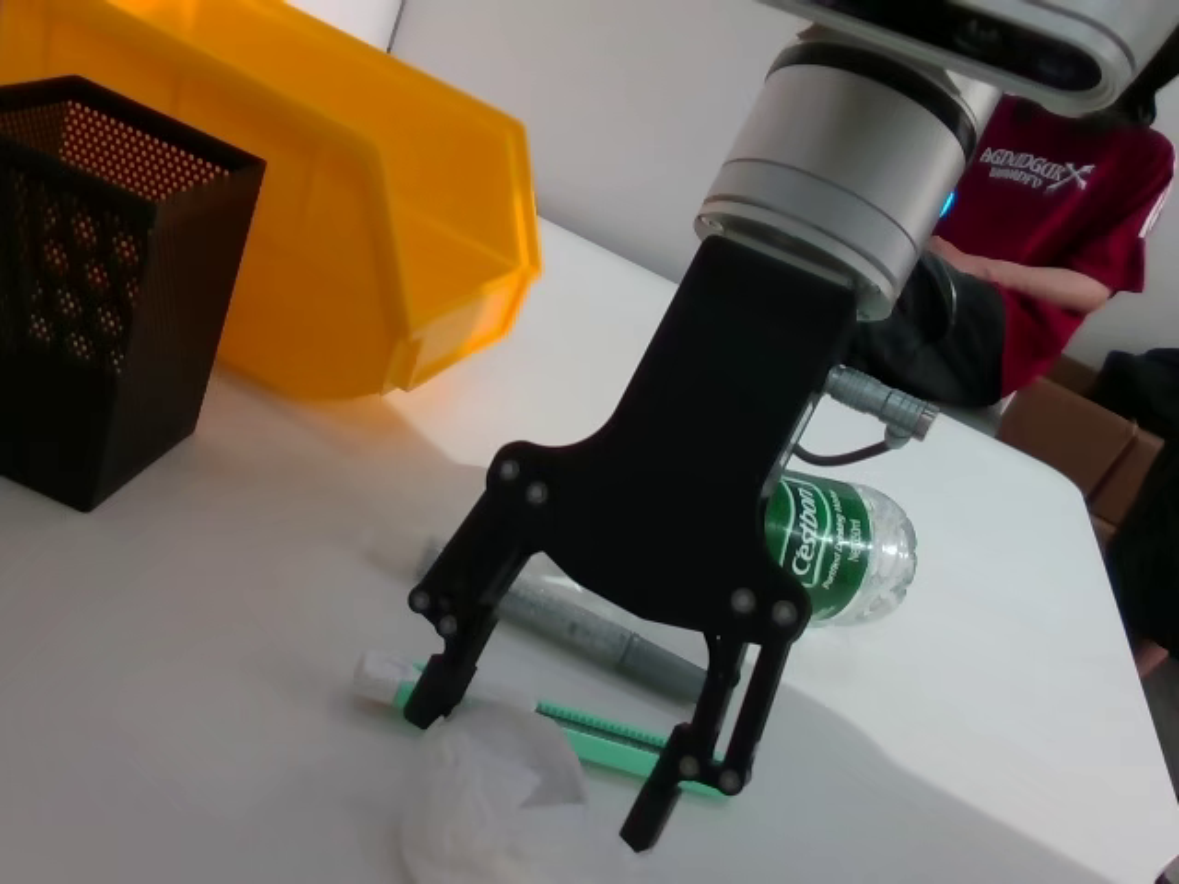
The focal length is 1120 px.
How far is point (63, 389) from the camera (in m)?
0.338
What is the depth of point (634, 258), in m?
0.867
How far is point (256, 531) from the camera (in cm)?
38.3
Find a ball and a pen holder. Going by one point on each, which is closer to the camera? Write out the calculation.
Ball: at (483, 803), depth ≈ 28.6 cm
Pen holder: at (93, 277), depth ≈ 32.1 cm
Compare the depths: 28.6 < 32.1
Closer to the camera: ball
